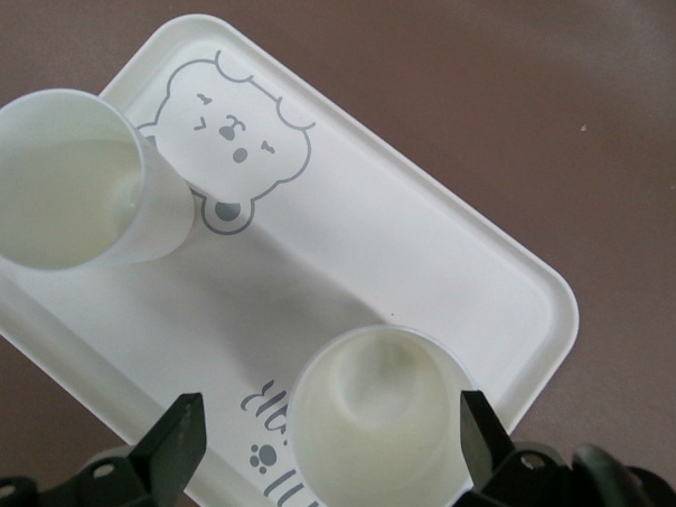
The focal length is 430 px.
If you want to line up with the cream bear-printed tray @ <321, 237>, is it a left or a right move? Format: JSON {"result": "left"}
Estimate the gripper-frame move that brings the fingertips to the cup @ <91, 194>. Give it in cm. Roughly is fine. Format: JSON Use signs: + is right and down and forward. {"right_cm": -14, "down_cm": -8, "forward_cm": 9}
How far in front of the end effector tip, along its axis, is the cream bear-printed tray @ <321, 237>? Give it in cm. Roughly is fine. Format: JSON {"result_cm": 10}
